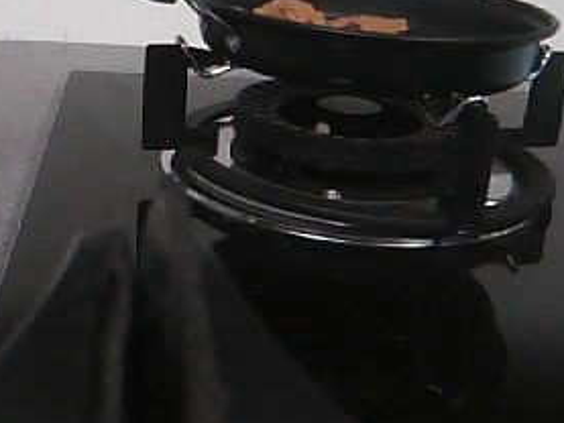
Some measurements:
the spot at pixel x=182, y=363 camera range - 9.5 centimeters
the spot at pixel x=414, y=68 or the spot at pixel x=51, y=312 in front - the spot at pixel x=51, y=312
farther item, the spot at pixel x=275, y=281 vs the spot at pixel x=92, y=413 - the spot at pixel x=275, y=281
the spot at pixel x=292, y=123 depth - 45.3 centimeters
